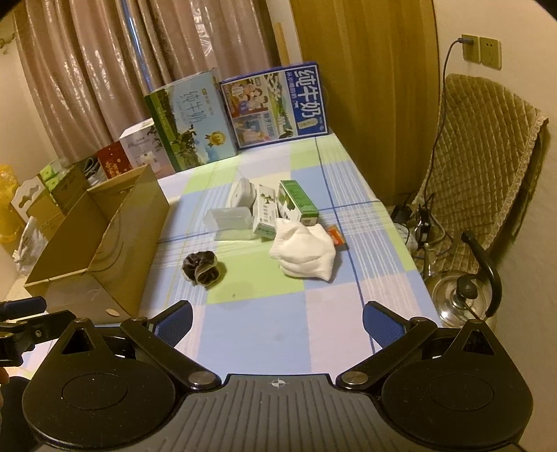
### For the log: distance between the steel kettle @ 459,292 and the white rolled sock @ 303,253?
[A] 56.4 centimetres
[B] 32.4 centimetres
B

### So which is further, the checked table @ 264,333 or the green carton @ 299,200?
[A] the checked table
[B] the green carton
B

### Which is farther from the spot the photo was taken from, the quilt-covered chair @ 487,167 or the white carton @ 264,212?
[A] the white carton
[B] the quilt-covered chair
B

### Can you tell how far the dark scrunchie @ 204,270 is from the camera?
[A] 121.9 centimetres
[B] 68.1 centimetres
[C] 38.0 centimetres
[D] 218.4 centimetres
C

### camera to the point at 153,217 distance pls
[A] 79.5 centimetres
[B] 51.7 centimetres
B

